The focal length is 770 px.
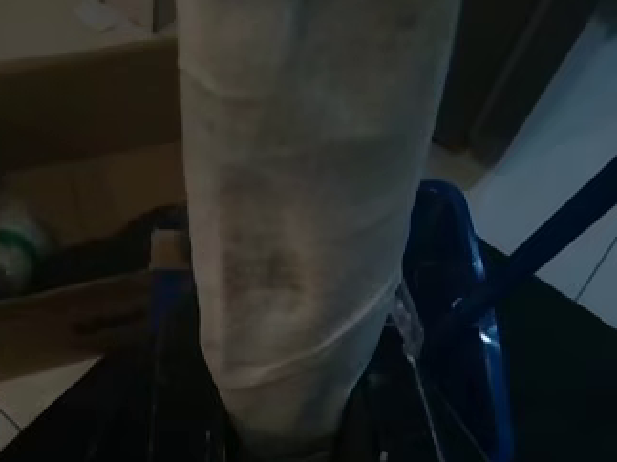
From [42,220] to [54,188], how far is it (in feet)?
0.149

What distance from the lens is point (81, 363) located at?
0.786 metres

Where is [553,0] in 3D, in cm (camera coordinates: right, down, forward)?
(24.2, -23.0, 79.1)

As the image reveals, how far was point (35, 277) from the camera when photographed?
0.763 m

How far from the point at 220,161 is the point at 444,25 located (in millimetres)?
20

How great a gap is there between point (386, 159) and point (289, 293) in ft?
0.045

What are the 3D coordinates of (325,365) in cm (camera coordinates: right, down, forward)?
(0.1, 1.3, 7.1)

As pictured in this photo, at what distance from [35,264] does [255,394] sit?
74.7 cm

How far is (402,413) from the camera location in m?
0.075

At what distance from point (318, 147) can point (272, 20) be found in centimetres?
1.0

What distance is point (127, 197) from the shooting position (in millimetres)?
877

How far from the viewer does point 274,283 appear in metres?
0.064

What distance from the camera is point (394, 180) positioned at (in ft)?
0.208

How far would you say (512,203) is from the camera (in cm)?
97.0

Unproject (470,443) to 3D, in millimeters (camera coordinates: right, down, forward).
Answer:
(15, 20, 74)

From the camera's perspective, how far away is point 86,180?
2.876 feet

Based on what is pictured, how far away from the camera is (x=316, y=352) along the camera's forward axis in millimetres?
69
